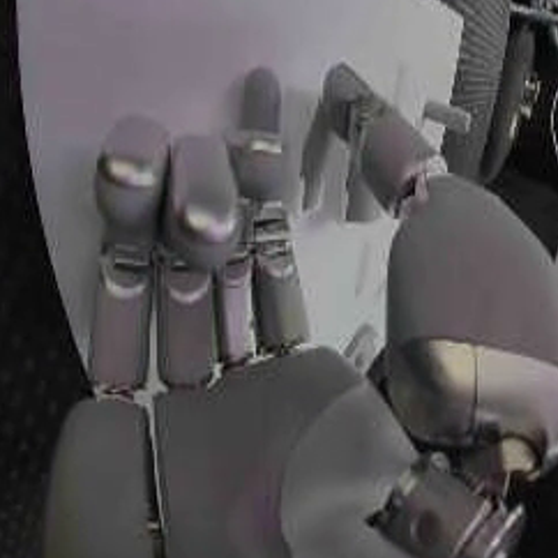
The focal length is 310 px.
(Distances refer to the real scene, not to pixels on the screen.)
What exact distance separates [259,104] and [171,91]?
0.130 feet

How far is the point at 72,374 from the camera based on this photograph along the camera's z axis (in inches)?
4.93

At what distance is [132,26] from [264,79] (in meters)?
0.060

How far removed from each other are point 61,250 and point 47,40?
0.057m

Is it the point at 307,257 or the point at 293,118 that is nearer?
the point at 293,118

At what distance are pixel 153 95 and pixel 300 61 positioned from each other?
0.246 ft

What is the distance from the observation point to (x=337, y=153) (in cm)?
18.2

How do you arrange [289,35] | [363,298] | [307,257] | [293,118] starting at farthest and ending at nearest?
1. [363,298]
2. [307,257]
3. [293,118]
4. [289,35]

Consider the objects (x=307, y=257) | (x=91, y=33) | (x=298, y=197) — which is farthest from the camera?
(x=307, y=257)

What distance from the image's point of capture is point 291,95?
13.8 cm

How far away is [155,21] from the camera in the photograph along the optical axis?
8.4 cm

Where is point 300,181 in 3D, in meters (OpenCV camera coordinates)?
(0.012, -0.044, 0.167)

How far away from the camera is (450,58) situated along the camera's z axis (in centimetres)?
25.8

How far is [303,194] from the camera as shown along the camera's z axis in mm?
175

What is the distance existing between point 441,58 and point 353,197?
0.617ft

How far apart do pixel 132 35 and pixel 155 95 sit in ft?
0.063

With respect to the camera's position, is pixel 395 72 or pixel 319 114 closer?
pixel 319 114

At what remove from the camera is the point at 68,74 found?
7.4cm

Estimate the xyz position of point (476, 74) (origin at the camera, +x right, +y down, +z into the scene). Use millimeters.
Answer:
(300, -232, 354)

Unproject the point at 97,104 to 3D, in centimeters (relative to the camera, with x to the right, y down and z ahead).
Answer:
(-6.1, -4.2, 8.5)

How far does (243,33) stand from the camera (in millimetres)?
107

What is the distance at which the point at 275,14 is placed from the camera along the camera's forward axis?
112 millimetres

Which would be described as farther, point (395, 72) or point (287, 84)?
point (395, 72)
